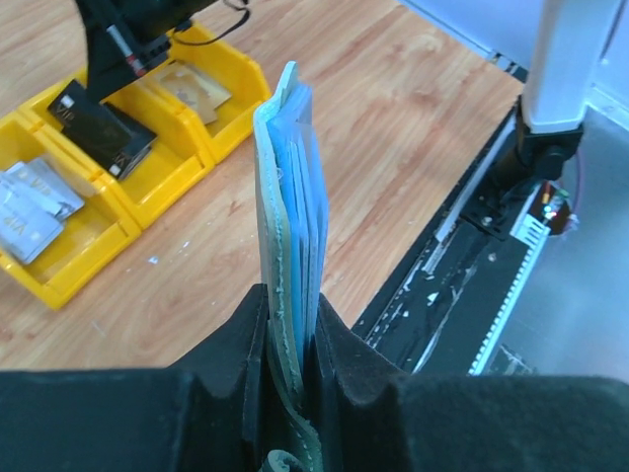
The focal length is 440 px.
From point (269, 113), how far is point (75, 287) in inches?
15.61

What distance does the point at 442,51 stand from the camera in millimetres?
741

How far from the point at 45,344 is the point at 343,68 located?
548 mm

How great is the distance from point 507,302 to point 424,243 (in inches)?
4.96

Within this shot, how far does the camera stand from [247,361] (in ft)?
0.27

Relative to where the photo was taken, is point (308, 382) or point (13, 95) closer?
point (308, 382)

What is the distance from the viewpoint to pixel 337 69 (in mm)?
675

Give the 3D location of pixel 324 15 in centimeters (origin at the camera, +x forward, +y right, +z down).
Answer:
(72.2, 1.6, -36.2)

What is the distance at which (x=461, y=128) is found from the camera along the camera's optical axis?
0.68 m

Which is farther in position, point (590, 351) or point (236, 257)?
point (590, 351)

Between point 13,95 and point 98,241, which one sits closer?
point 98,241

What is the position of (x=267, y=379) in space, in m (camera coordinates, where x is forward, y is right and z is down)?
(0.100, -0.011, 0.033)

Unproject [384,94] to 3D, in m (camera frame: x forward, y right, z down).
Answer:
(0.672, 0.105, -0.214)

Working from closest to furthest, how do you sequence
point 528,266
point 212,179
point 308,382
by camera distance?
point 308,382, point 212,179, point 528,266

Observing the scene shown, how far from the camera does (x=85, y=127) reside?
19.20 inches

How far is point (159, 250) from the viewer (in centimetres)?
49.6

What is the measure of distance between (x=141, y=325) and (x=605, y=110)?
0.80 m

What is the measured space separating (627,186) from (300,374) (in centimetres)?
77.8

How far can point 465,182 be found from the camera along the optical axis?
0.63m

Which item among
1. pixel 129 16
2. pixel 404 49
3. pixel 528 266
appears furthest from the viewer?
pixel 404 49

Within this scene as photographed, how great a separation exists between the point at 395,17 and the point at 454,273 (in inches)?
18.29

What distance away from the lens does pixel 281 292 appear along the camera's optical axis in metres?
0.10

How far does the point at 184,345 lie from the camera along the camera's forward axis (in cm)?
45.9
